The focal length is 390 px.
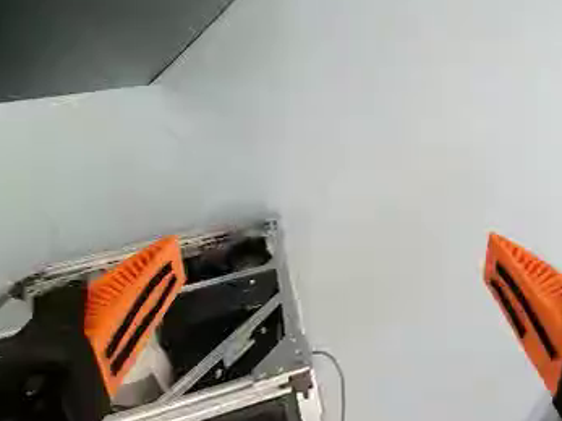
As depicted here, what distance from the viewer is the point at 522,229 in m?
1.022

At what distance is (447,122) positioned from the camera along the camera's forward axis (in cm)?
90.7

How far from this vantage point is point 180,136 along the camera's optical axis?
870 mm

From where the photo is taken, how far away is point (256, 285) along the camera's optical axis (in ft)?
2.153

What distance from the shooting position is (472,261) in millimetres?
1039

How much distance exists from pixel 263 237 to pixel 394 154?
0.374 metres

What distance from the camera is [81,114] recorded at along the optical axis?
0.839m

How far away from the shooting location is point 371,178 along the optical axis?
36.97 inches

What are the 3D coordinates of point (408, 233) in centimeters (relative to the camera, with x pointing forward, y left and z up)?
(99.7, -33.8, -6.0)

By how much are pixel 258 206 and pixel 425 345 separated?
0.630 meters

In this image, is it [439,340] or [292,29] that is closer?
[292,29]

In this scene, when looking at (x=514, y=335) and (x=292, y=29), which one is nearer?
(x=292, y=29)

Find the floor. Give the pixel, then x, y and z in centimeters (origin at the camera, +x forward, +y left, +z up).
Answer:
(449, 63), at (86.0, -40.9, 35.6)

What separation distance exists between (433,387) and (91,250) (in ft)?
3.250

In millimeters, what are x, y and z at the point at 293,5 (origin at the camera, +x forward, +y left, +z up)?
(795, -27, 447)

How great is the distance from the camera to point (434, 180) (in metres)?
0.955

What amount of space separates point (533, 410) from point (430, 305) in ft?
1.898
